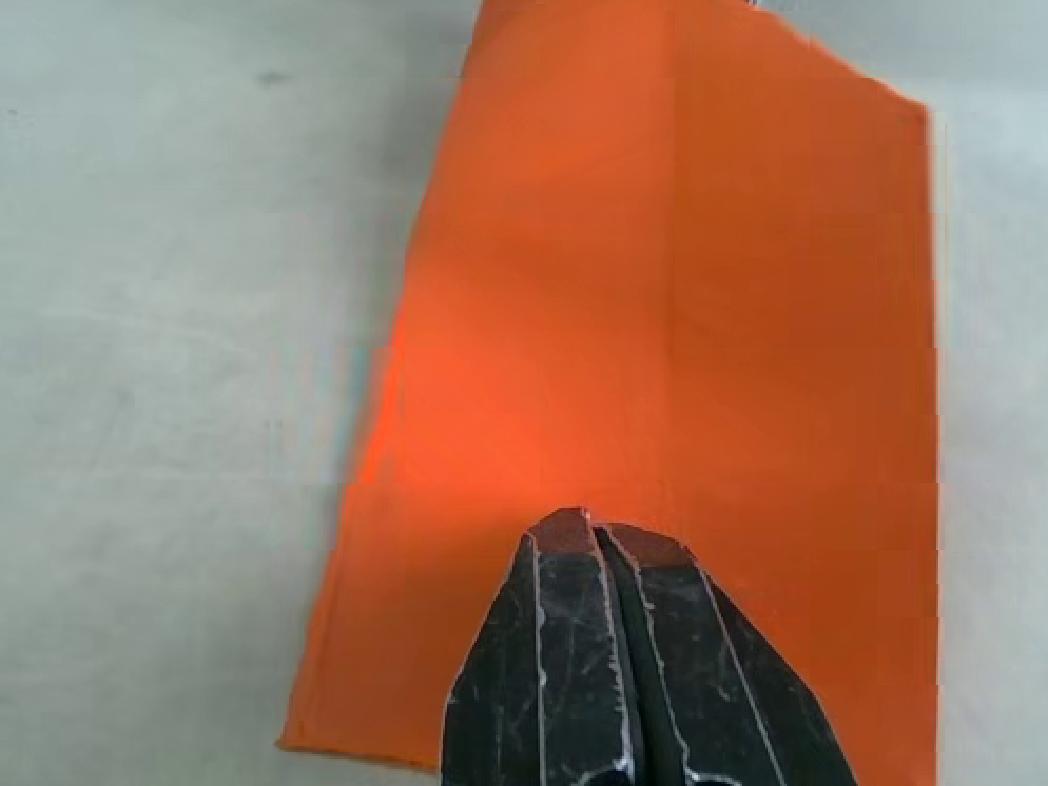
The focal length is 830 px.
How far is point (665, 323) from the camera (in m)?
0.12
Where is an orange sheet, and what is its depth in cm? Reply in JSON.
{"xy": [663, 327], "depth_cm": 12.2}
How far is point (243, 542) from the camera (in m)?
0.11
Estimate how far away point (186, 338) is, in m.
0.12
